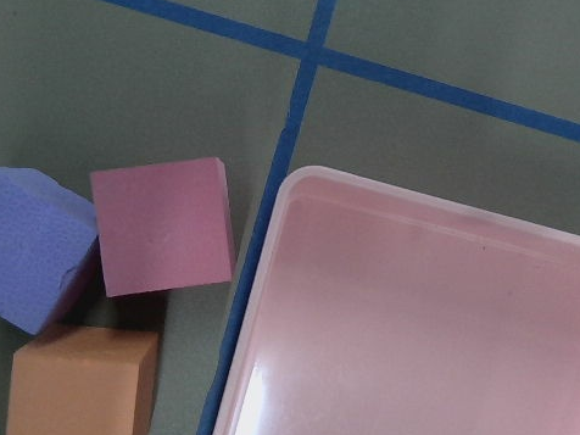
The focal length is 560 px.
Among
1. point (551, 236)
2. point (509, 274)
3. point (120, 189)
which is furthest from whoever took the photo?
point (509, 274)

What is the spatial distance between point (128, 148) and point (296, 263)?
11.8 centimetres

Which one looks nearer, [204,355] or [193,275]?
[193,275]

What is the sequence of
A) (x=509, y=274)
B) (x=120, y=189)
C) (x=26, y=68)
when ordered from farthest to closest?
1. (x=509, y=274)
2. (x=26, y=68)
3. (x=120, y=189)

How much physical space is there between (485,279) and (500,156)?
74 mm

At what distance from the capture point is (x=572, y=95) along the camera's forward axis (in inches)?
13.32

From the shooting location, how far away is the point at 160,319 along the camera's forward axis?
329mm

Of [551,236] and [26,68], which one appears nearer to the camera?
[551,236]

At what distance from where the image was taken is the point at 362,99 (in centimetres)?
33.0

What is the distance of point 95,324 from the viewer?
0.326 metres

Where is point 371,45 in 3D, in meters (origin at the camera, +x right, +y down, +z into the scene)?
(0.047, -0.099, 0.328)

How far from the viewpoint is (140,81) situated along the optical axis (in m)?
0.321

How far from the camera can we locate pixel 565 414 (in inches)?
13.70

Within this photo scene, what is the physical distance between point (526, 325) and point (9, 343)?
0.309m

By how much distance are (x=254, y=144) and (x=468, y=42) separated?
0.455ft

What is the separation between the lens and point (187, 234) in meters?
0.265

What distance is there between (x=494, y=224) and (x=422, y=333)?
12.6 centimetres

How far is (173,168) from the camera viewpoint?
263 mm

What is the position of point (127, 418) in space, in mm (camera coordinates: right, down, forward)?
(-79, 97, 268)

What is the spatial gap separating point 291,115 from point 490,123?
11.8 centimetres

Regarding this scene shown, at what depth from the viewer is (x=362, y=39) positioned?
32.8 centimetres

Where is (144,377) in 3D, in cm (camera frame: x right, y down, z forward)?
(-7.5, 8.3, 28.7)

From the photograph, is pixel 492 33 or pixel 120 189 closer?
pixel 120 189
